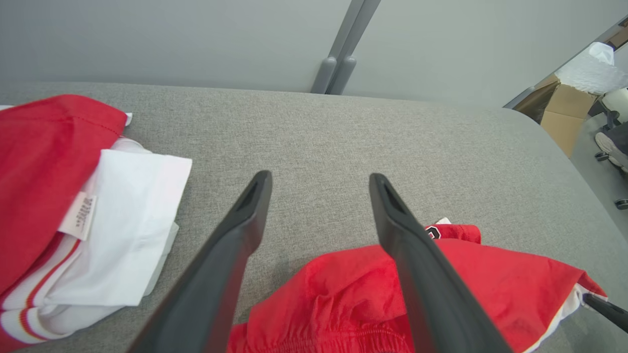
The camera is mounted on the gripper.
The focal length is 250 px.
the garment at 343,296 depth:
16.2 cm
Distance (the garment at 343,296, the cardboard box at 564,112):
139.3 cm
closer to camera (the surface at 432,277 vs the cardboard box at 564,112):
the surface at 432,277
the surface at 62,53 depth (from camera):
33.0 cm
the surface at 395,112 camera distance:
33.3 cm
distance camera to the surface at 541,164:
39.7 cm
